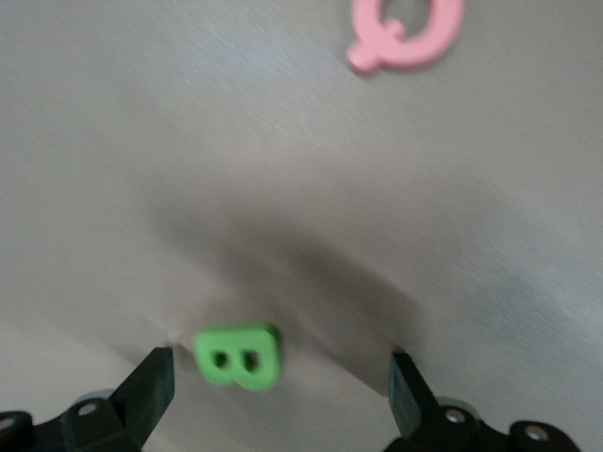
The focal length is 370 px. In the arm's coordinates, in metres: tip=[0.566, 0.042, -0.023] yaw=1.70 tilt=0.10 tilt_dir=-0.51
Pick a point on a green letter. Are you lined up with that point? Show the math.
Green letter: at (237, 355)
Spot straight below the gripper: (281, 368)
Gap right in the image ≈ -0.013 m
Gap up in the image ≈ 0.019 m
Image right, in the arm's axes = (cos(yaw), sin(yaw)) = (cos(1.70), sin(1.70)) = (-0.129, 0.992)
Image up, in the arm's axes = (-sin(yaw), cos(yaw)) = (-0.992, -0.129)
Move = gap right * image right + gap up * image up = -0.013 * (-0.129, 0.992) + 0.019 * (-0.992, -0.129) = (-0.017, -0.015) m
Target = tip + move = (0.566, 0.042) + (-0.017, -0.015) = (0.549, 0.027) m
Length of the move = sqrt((-0.017)^2 + (-0.015)^2) = 0.023 m
Lined up (within 0.02 m)? 0.023 >= 0.02, so no
